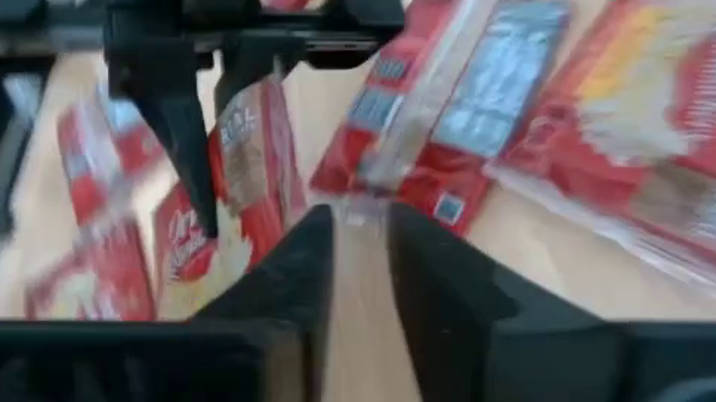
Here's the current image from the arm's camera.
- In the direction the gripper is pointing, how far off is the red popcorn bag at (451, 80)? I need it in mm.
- ~181mm
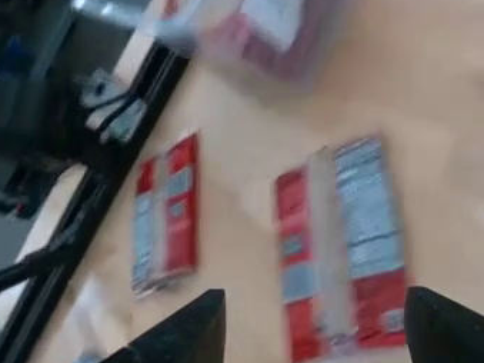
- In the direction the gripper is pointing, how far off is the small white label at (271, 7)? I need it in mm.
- ~296mm
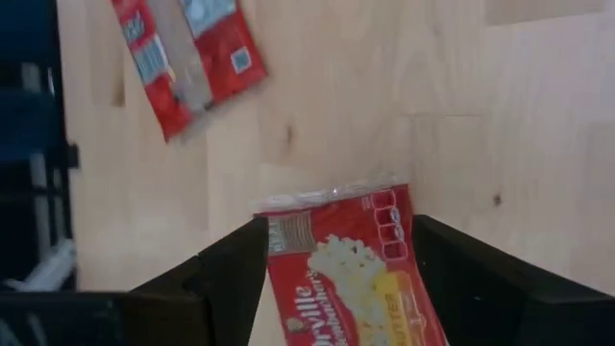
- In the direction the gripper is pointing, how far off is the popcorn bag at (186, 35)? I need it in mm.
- ~151mm
